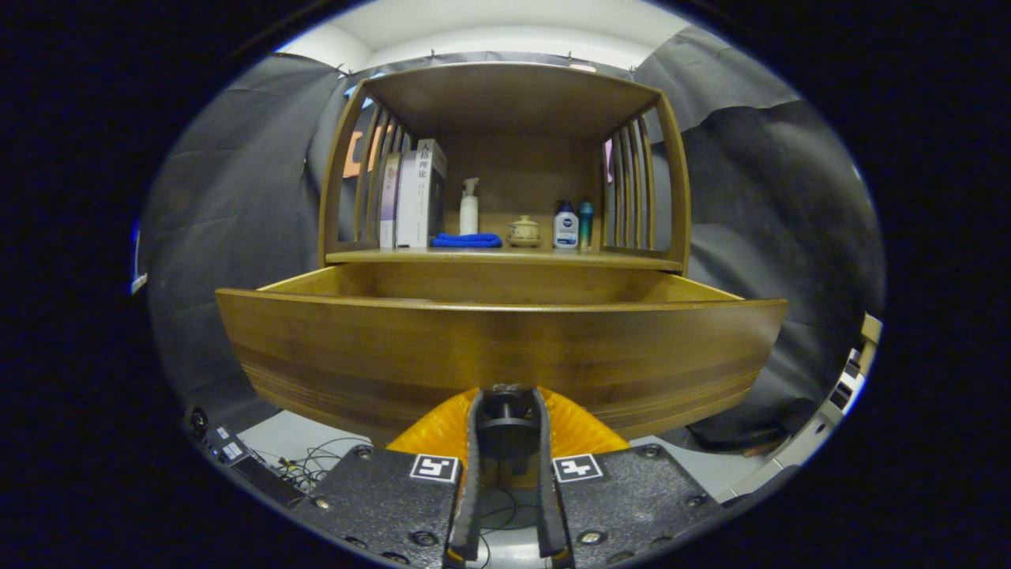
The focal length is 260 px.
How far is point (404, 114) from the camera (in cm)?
41.0
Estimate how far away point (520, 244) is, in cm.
58.2
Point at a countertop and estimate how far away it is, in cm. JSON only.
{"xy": [505, 256], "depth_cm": 31.2}
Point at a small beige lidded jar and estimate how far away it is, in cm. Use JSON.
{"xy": [524, 231], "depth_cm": 57.1}
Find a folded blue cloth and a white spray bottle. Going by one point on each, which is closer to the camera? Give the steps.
Folded blue cloth: at (466, 240), depth: about 50.2 cm
White spray bottle: at (469, 207), depth: about 57.8 cm
Comparison: 50.2 < 57.8
Closer: folded blue cloth
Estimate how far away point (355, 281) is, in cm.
34.0
